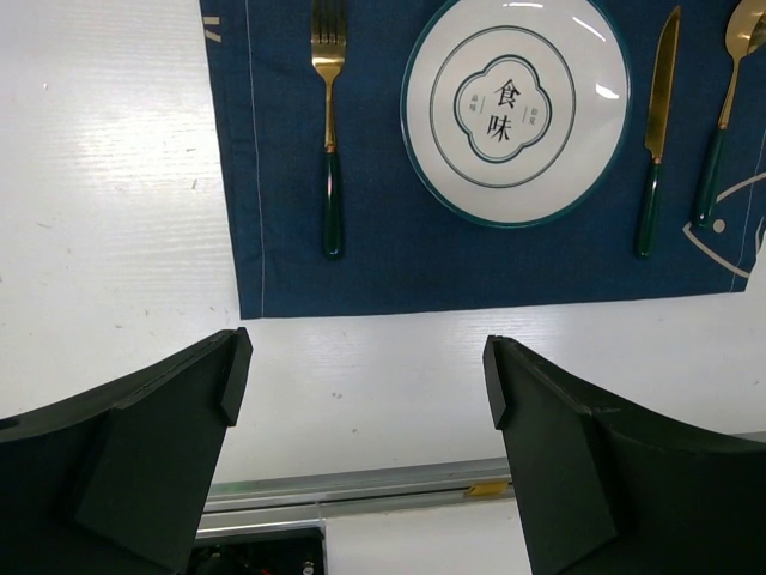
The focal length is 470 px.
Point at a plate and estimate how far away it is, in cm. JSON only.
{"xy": [517, 86], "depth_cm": 35.6}
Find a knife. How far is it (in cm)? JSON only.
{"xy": [668, 38], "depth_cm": 36.3}
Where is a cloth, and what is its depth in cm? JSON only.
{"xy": [415, 258], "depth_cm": 39.0}
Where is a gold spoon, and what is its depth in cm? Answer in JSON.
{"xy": [746, 32], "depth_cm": 36.7}
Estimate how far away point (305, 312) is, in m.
0.391
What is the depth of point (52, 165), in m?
0.339
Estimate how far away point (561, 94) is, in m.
0.362
